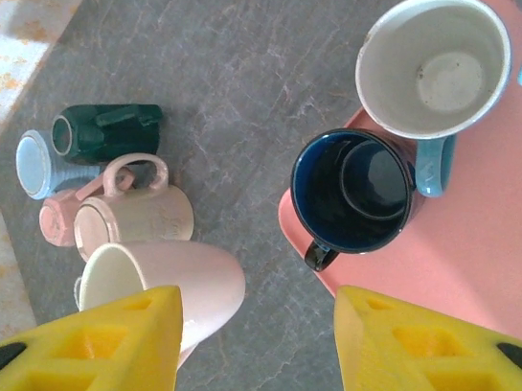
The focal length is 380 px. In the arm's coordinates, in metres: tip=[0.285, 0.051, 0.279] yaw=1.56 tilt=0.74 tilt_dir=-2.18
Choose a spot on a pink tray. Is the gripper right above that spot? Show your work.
Pink tray: at (476, 259)
Where the gripper would land: (453, 189)
Gap right in the image ≈ 0.018 m
Gap up in the image ≈ -0.055 m
Image right, in the arm's axes = (cos(yaw), sin(yaw)) = (cos(1.56), sin(1.56)) = (0.011, 1.000)
Image up, in the arm's axes = (-sin(yaw), cos(yaw)) = (-1.000, 0.011)
Move = gap right · image right + gap up · image up = 0.018 · (0.011, 1.000) + (-0.055) · (-1.000, 0.011) = (0.055, 0.017) m
Target = tip + move = (0.285, 0.051) + (0.055, 0.017) = (0.340, 0.068) m
Length of the move = √(0.055² + 0.017²) = 0.058 m
Lined up (within 0.02 m)? 0.058 ≥ 0.02, so no
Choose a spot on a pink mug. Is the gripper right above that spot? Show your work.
Pink mug: at (56, 214)
Where the gripper would land: (453, 189)
Gap right in the image ≈ -0.417 m
Gap up in the image ≈ -0.052 m
Image right, in the arm's axes = (cos(yaw), sin(yaw)) = (cos(1.56), sin(1.56)) = (0.011, 1.000)
Image up, in the arm's axes = (-sin(yaw), cos(yaw)) = (-1.000, 0.011)
Move = gap right · image right + gap up · image up = -0.417 · (0.011, 1.000) + (-0.052) · (-1.000, 0.011) = (0.047, -0.418) m
Target = tip + move = (0.285, 0.051) + (0.047, -0.418) = (0.332, -0.367) m
Length of the move = √(0.047² + (-0.418)²) = 0.421 m
Lined up (within 0.02 m)? 0.421 ≥ 0.02, so no
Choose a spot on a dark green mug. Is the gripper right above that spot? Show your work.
Dark green mug: at (91, 134)
Where the gripper would land: (453, 189)
Gap right in the image ≈ -0.360 m
Gap up in the image ≈ 0.046 m
Image right, in the arm's axes = (cos(yaw), sin(yaw)) = (cos(1.56), sin(1.56)) = (0.011, 1.000)
Image up, in the arm's axes = (-sin(yaw), cos(yaw)) = (-1.000, 0.011)
Move = gap right · image right + gap up · image up = -0.360 · (0.011, 1.000) + 0.046 · (-1.000, 0.011) = (-0.050, -0.359) m
Target = tip + move = (0.285, 0.051) + (-0.050, -0.359) = (0.235, -0.308) m
Length of the move = √((-0.050)² + (-0.359)²) = 0.362 m
Lined up (within 0.02 m)? 0.362 ≥ 0.02, so no
